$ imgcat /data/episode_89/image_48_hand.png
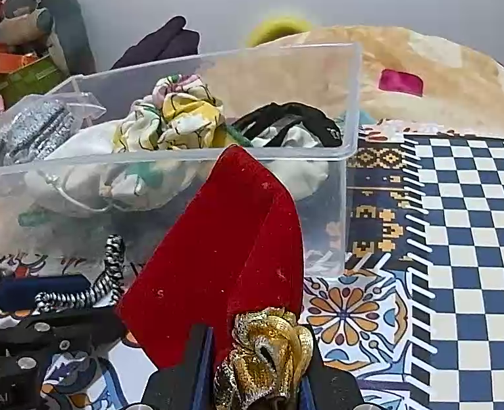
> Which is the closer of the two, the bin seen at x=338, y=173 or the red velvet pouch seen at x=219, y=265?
the red velvet pouch
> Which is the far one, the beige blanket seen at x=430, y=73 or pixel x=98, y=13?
pixel x=98, y=13
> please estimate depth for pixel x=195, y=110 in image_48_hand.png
21.0 centimeters
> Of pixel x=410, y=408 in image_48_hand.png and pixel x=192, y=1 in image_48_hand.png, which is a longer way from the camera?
pixel x=192, y=1 in image_48_hand.png
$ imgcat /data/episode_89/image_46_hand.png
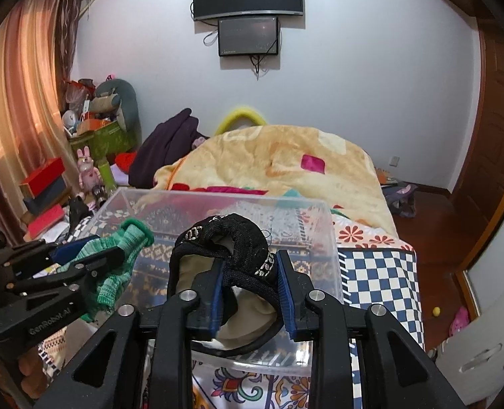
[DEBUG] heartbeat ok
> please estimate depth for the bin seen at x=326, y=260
16.7 centimeters
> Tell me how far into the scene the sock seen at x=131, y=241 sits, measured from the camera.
16.8 centimeters
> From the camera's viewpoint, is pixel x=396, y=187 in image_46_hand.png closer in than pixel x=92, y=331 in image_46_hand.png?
no
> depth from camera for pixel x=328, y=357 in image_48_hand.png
16.2 centimeters
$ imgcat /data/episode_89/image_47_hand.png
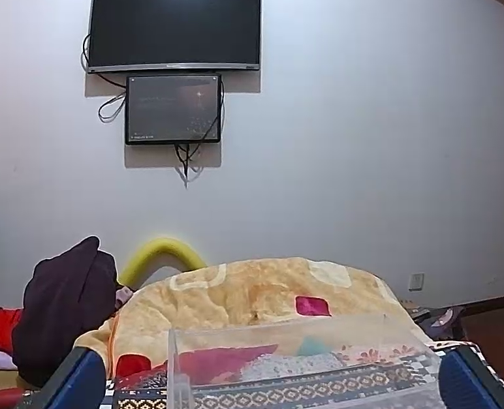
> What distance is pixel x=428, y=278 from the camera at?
201.3 centimeters
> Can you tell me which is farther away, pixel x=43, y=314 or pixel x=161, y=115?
pixel x=161, y=115
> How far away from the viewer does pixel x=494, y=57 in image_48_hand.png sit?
134.4 centimeters
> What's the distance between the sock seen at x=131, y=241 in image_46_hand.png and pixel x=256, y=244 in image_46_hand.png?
12.9 centimeters
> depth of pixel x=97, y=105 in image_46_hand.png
120.9 centimeters
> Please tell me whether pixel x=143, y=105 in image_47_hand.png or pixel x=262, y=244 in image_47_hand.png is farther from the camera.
pixel x=262, y=244 in image_47_hand.png
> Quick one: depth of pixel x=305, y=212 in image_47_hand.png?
183.1 centimeters
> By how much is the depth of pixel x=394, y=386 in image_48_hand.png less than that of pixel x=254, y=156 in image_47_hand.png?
161.4 centimeters
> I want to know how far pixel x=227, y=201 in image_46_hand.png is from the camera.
21.8 centimeters
